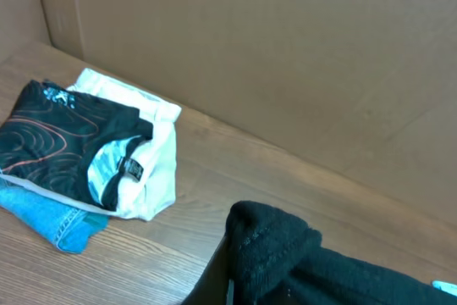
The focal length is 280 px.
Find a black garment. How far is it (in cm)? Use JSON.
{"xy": [62, 123], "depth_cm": 48.5}
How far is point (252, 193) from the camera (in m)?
0.70
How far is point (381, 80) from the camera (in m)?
0.58
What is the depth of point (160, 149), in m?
0.58
